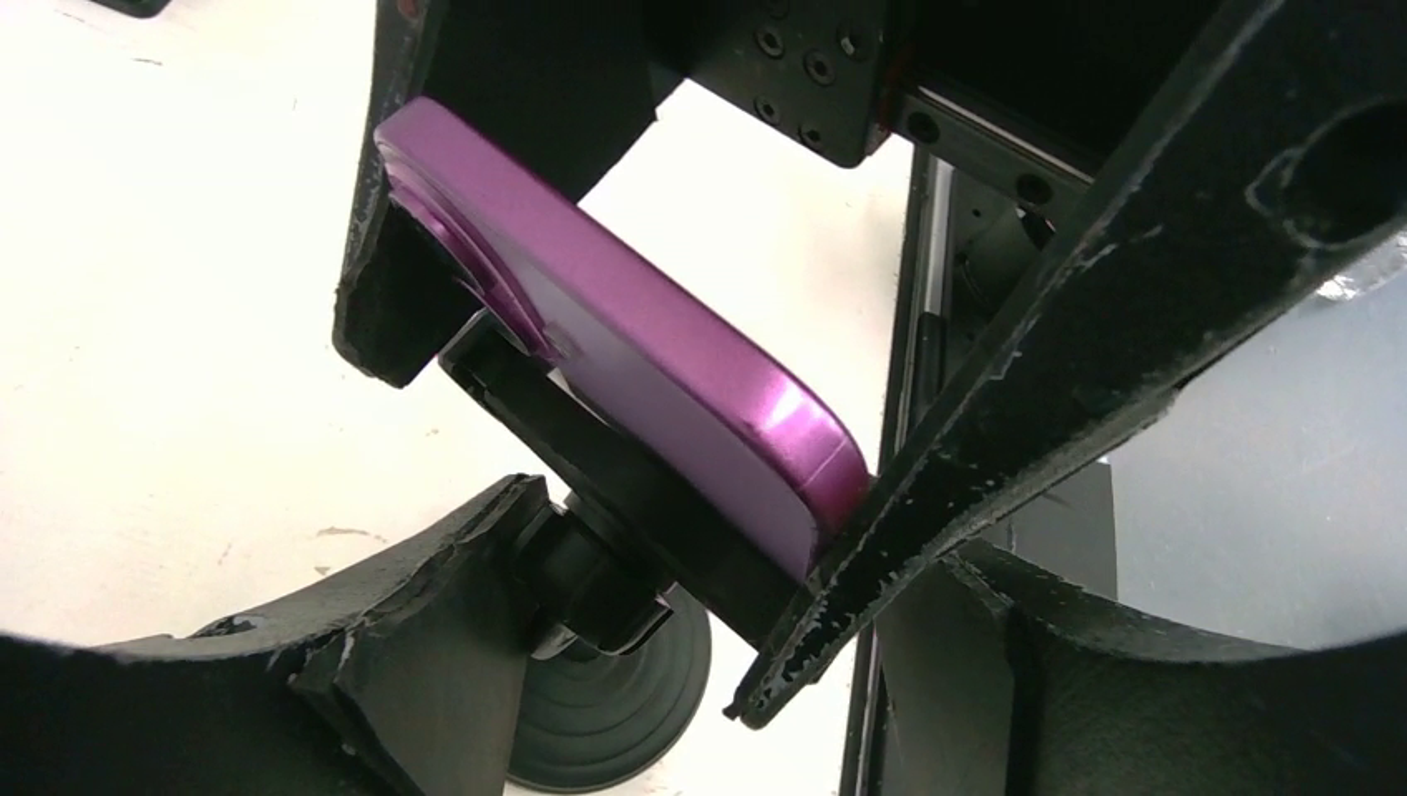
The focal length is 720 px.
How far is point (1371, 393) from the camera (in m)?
0.531
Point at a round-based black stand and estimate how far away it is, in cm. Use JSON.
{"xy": [608, 708], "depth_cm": 29.1}
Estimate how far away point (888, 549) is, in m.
0.075
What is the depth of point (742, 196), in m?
0.432
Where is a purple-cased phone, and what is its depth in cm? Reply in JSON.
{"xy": [652, 357], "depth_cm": 7.1}
